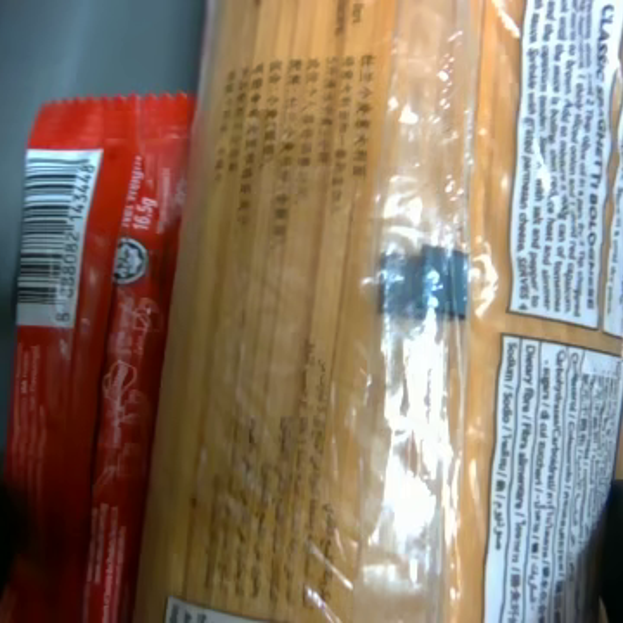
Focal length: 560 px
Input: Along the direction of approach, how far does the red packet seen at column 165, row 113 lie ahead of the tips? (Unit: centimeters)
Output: 2.5 centimeters
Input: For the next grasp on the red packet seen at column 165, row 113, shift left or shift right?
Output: Left
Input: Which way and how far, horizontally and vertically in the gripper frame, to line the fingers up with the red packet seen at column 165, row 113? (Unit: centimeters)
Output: Left: 2.1 centimeters and up: 6.1 centimeters
